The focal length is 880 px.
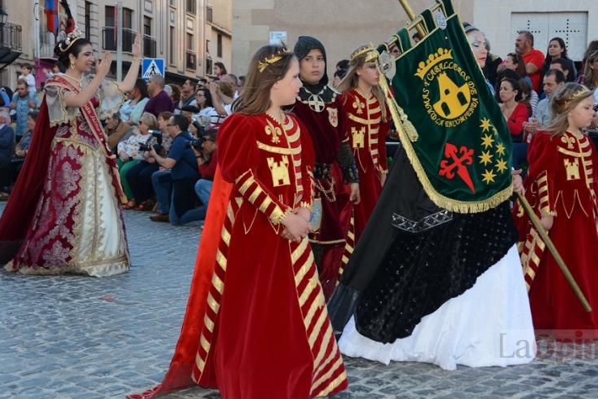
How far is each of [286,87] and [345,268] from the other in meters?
1.39

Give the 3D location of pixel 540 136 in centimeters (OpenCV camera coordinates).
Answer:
(165, -43, 591)

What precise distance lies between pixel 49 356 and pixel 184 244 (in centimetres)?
492

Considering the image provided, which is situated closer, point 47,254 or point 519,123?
point 47,254

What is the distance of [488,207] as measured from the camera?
492 cm

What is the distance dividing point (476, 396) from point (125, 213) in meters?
9.51

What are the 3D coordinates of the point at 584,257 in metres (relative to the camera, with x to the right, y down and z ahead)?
(1.92, 0.39, 5.83)

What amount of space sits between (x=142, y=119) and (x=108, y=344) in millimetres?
8312

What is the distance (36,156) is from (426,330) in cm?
443

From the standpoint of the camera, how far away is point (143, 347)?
539 centimetres

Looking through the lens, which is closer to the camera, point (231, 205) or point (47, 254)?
point (231, 205)

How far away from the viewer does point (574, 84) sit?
5.91 m

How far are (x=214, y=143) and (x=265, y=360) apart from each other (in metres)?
7.54

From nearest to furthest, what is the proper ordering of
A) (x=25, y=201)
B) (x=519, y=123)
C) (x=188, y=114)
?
(x=25, y=201) < (x=519, y=123) < (x=188, y=114)

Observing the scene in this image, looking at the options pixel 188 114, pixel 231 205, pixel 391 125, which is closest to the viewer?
pixel 231 205

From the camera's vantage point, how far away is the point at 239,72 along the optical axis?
19255mm

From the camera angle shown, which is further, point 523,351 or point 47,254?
point 47,254

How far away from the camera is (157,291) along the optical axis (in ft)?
23.6

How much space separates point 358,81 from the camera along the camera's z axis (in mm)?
6350

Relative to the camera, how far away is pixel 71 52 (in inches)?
307

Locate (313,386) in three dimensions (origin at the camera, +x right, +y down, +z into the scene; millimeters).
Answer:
(70, 896, 4217)

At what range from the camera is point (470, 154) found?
194 inches

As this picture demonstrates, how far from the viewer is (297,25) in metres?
19.2
